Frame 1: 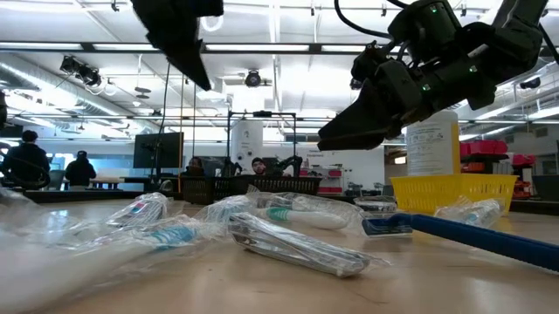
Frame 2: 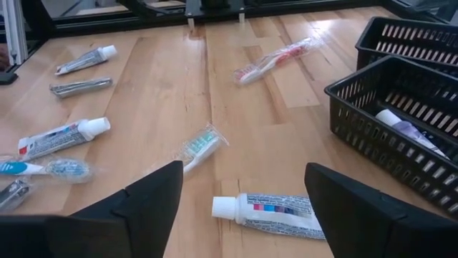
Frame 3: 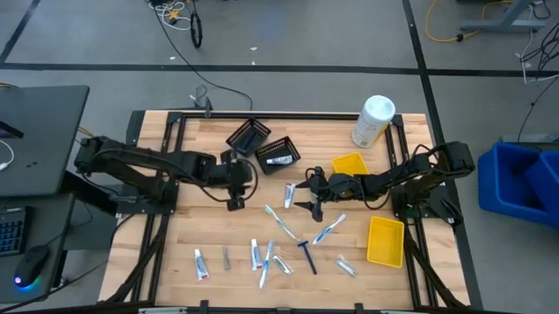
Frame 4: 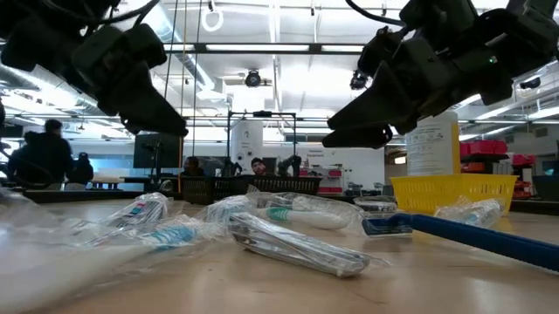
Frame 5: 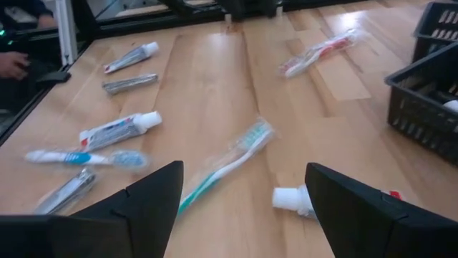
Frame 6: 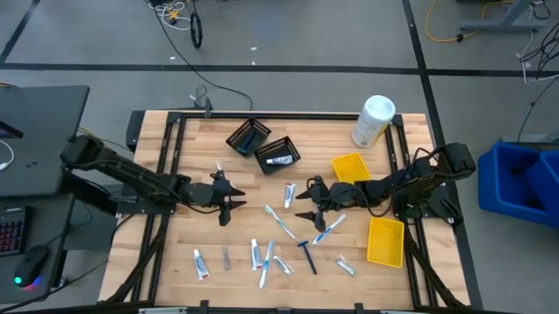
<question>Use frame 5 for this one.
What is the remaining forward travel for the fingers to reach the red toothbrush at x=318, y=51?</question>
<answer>About 0.261m, forward only.</answer>
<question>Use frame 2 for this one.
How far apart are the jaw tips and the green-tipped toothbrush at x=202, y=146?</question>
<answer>Around 0.125m, I'd say.</answer>
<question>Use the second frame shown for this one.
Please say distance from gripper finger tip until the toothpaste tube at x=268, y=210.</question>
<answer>0.080m.</answer>
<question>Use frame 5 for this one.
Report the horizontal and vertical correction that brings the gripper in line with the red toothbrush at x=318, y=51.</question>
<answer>0.123m right and 0.044m up.</answer>
